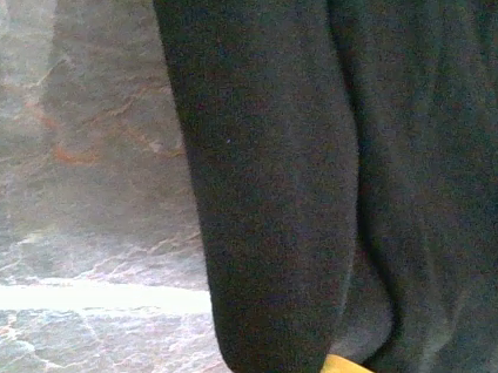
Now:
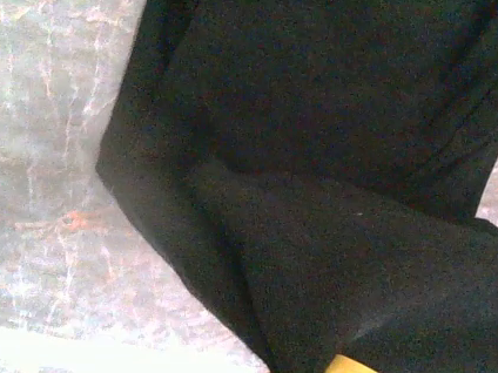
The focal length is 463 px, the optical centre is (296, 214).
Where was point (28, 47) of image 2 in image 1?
out of view
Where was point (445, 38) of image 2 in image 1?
out of view
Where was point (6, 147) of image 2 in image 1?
out of view
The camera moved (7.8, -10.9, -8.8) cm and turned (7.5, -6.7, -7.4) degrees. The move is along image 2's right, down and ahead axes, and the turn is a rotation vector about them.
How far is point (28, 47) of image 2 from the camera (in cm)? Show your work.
Match in image 1: out of view, so can't triangulate
Depth by eye ≈ 21.1 cm
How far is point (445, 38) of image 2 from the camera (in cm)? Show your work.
Match in image 1: out of view, so can't triangulate
Depth by eye ≈ 31.6 cm
